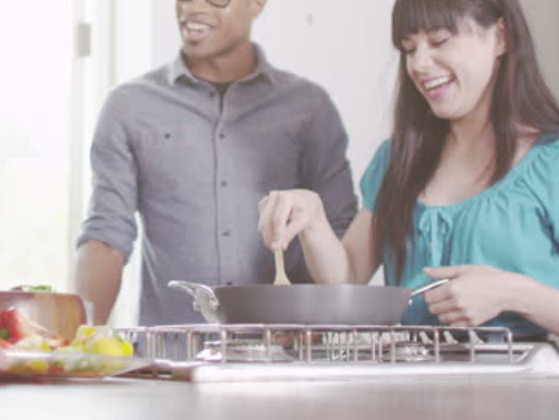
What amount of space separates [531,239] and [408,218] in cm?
19

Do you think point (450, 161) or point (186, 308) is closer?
point (450, 161)

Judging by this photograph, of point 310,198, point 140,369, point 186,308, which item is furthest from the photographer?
point 186,308

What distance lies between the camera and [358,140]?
9.21 ft

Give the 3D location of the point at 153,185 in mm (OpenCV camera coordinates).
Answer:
(-283, -55, 2382)

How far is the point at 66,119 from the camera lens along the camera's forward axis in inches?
107

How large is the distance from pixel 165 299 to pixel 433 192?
3.10 ft

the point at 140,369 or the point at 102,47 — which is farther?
the point at 102,47

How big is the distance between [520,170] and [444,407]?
101 centimetres

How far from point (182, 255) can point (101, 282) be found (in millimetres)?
201

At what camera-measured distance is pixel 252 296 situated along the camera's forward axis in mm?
943

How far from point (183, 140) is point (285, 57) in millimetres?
477

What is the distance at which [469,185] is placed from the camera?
1580 millimetres

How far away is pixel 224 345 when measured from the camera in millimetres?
842

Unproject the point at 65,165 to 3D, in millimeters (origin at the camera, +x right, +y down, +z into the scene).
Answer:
(-552, -113, 2704)

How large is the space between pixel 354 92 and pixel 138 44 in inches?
23.1

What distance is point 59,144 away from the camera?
2705 mm

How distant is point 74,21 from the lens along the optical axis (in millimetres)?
2751

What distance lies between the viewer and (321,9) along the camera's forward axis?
2814 millimetres

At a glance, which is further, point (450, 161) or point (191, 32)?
point (191, 32)

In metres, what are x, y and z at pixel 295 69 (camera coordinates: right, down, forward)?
(0.04, -0.36, 2.74)

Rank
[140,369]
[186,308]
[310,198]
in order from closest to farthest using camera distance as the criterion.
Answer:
[140,369], [310,198], [186,308]

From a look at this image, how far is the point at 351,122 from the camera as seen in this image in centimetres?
281
